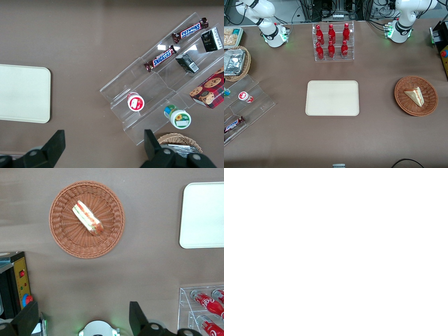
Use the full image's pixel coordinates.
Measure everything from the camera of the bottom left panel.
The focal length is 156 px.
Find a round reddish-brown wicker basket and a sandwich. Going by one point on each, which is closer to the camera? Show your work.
Round reddish-brown wicker basket: pixel (67, 236), depth ≈ 65.4 cm
Sandwich: pixel (87, 217), depth ≈ 54.8 cm
Depths: 54.8 < 65.4
Answer: sandwich
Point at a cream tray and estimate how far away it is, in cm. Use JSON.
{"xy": [204, 215], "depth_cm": 64.5}
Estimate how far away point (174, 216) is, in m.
0.650
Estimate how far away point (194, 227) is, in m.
0.655
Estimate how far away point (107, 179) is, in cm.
61.8
